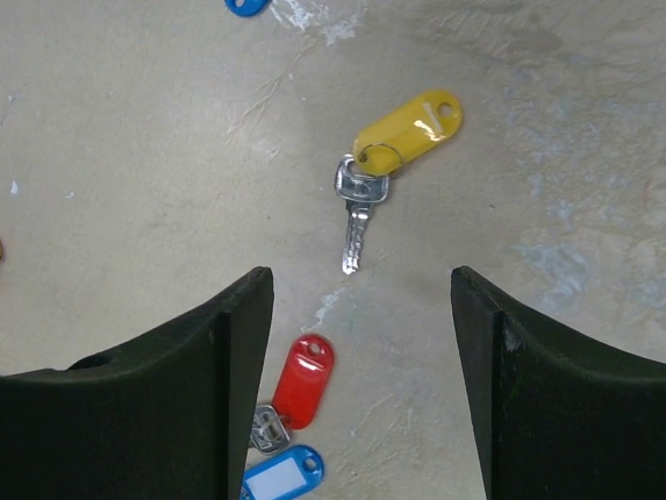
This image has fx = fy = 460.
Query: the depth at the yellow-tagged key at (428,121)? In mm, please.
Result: 190 mm.
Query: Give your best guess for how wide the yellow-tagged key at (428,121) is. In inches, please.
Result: 0.9 in.
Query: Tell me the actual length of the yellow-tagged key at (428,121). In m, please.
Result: 0.049 m.
